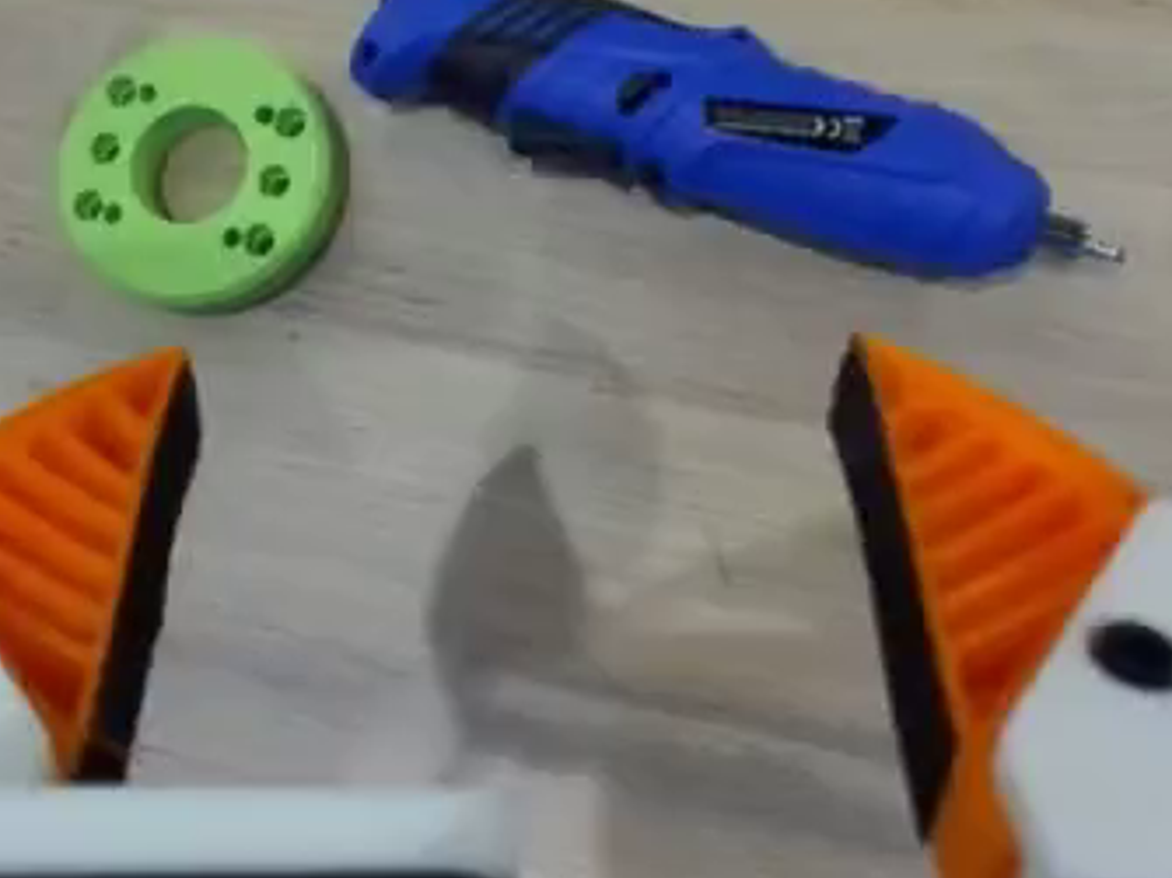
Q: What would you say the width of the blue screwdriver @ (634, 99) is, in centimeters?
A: 4.8 cm.
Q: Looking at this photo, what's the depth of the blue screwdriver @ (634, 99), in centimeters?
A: 36.5 cm.
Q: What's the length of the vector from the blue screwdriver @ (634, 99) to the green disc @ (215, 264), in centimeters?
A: 13.7 cm.
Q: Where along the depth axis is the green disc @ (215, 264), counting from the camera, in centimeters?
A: 39.2 cm.
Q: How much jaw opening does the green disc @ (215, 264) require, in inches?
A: 3.6 in.
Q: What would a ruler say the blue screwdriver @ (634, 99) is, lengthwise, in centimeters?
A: 21.9 cm.
